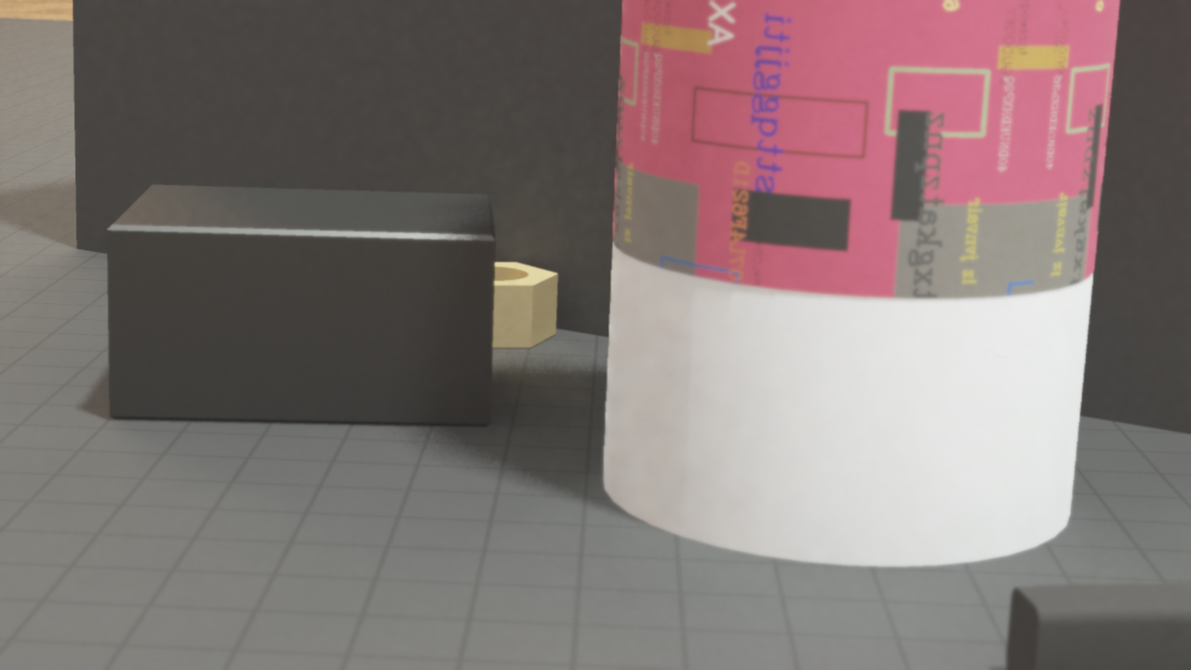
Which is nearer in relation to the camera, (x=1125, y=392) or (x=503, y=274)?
(x=1125, y=392)

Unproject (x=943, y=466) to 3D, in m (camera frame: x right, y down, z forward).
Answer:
(0.051, 0.019, 0.291)

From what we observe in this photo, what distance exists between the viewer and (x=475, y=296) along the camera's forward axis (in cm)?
35.3

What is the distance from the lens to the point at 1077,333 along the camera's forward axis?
1.000 feet

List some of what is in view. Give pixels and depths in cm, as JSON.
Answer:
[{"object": "box", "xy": [301, 306], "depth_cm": 35.1}]

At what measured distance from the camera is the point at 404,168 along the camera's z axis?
45.5cm

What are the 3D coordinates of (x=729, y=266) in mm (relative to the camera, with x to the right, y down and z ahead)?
(19, -10, 290)

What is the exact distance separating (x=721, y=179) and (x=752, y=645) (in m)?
0.069

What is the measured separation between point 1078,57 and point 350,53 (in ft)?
0.695

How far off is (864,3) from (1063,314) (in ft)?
0.193

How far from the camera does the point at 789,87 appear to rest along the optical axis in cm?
28.1

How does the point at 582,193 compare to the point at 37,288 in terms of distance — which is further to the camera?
the point at 37,288

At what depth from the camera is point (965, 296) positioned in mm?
286

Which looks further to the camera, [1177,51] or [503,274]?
[503,274]

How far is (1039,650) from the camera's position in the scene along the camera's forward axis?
0.799ft

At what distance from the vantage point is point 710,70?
0.941 feet

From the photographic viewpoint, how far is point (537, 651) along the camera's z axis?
255mm

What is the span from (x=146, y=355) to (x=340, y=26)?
131 mm
